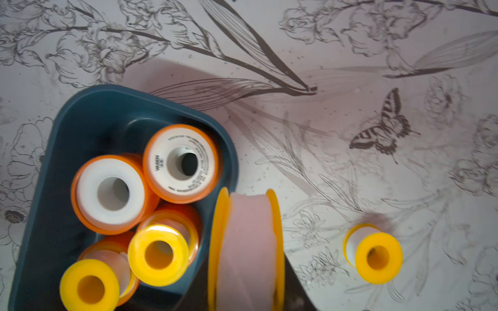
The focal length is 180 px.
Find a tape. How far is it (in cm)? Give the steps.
Location: (180, 156)
Edge pixels: (144, 170), (218, 158)
Size in the image = sqrt((218 - 144)^2 + (170 - 158)^2) = 75 px
Physical size: about 7.1 cm
Depth = focal length * physical size / size in the image = 180 * 7.1 / 75 = 17.0 cm
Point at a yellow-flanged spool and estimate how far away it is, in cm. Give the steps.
Location: (372, 249)
Edge pixels: (356, 269), (390, 235)
Size in the image = sqrt((390 - 356)^2 + (269 - 235)^2) = 48 px
Physical size: about 5.4 cm
Depth = focal length * physical size / size in the image = 180 * 5.4 / 48 = 20.3 cm
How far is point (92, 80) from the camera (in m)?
0.21
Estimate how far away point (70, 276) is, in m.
0.15
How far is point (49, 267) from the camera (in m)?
0.16
